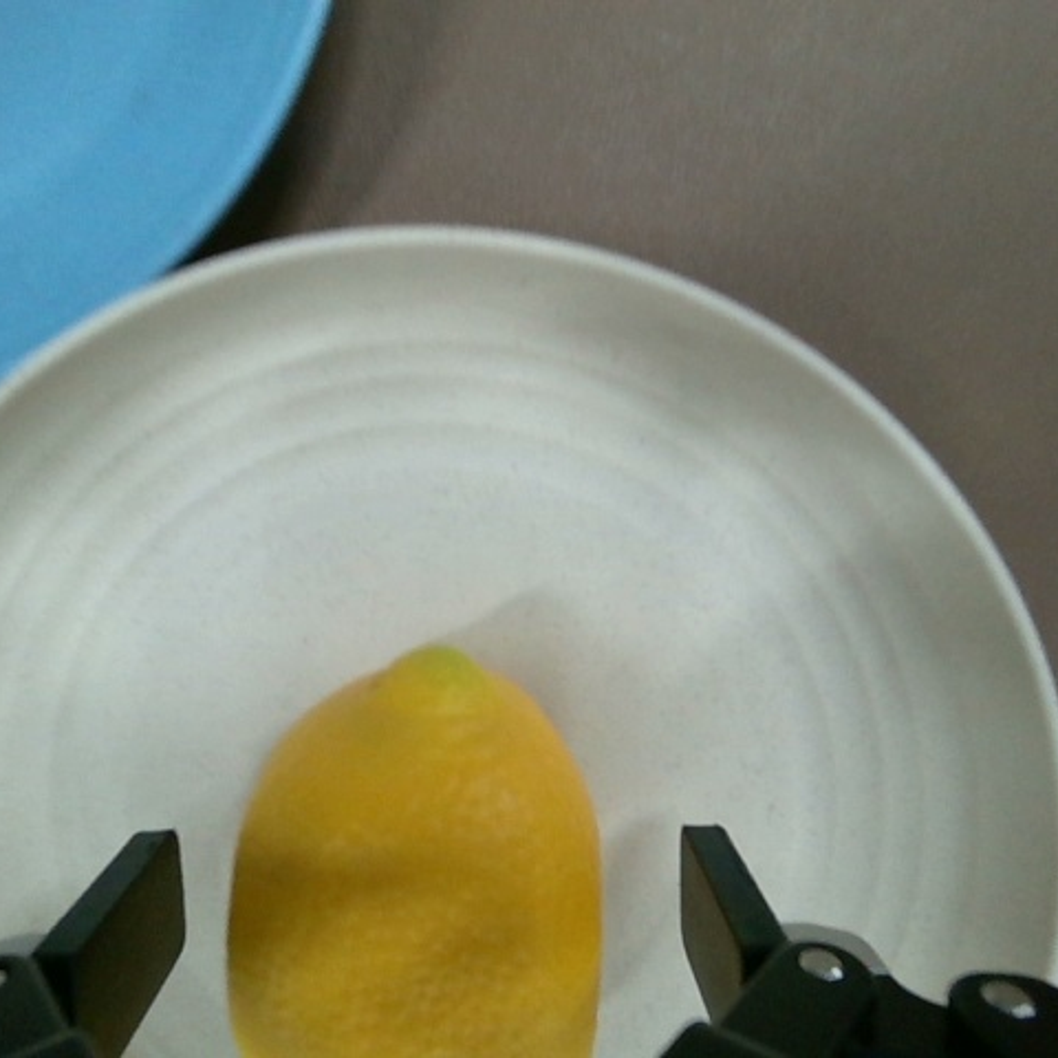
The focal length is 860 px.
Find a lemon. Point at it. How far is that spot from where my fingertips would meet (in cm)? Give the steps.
Where the fingertips would meet: pixel (432, 843), depth: about 16.4 cm
Lemon: pixel (417, 913), depth: about 13.1 cm
Forward = object depth - fingertip depth = 13.1 - 16.4 = -3.3 cm
Right of the fingertips: about 0.0 cm
Down from the fingertips: about -0.1 cm
Total distance = sqrt(forward^2 + right^2 + down^2) = sqrt((-3.3)^2 + 0.0^2 + (-0.1)^2) = 3.3 cm
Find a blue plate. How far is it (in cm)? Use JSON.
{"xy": [1, 164], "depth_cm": 15.7}
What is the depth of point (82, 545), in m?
0.162
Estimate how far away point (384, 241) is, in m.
0.133
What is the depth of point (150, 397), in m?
0.150
